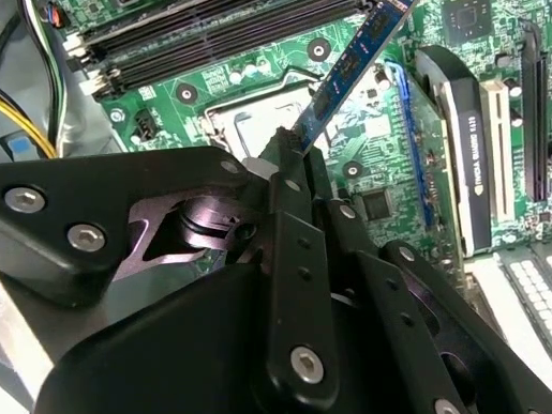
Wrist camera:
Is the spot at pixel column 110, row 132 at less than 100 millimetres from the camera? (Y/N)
N
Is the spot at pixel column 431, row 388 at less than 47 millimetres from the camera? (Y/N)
N
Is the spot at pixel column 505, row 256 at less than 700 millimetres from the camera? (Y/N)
Y
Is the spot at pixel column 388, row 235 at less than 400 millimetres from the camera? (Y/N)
Y
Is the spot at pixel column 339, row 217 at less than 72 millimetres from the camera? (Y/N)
N
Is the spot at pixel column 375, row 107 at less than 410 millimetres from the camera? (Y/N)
Y
